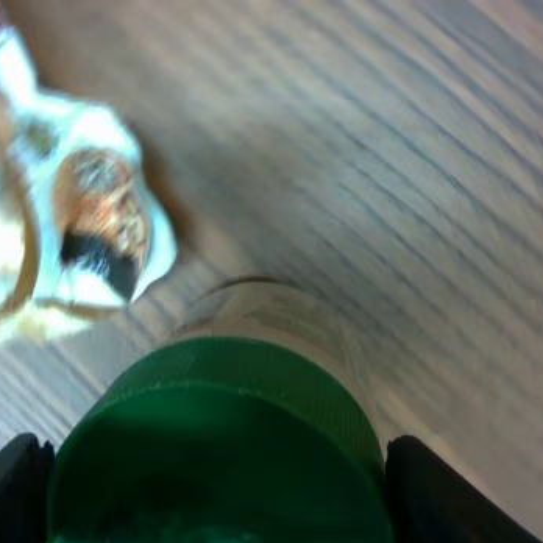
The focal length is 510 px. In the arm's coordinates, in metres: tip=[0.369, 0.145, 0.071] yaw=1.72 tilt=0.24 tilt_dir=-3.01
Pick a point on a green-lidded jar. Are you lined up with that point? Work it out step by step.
Green-lidded jar: at (219, 462)
Spot straight below the gripper: (233, 464)
Error right in the image ≈ -0.002 m
Error up in the image ≈ 0.011 m
Image right, in the arm's axes = (cos(yaw), sin(yaw)) = (cos(1.72), sin(1.72)) = (-0.149, 0.989)
Image up, in the arm's axes = (-sin(yaw), cos(yaw)) = (-0.989, -0.149)
Move = error right · image right + error up · image up = -0.002 · (-0.149, 0.989) + 0.011 · (-0.989, -0.149) = (-0.011, -0.004) m
New position = tip + move = (0.369, 0.145) + (-0.011, -0.004) = (0.358, 0.141) m
Length of the move = √((-0.011)² + (-0.004)²) = 0.012 m
Lined up (within 0.02 m)? 0.012 < 0.02, so yes
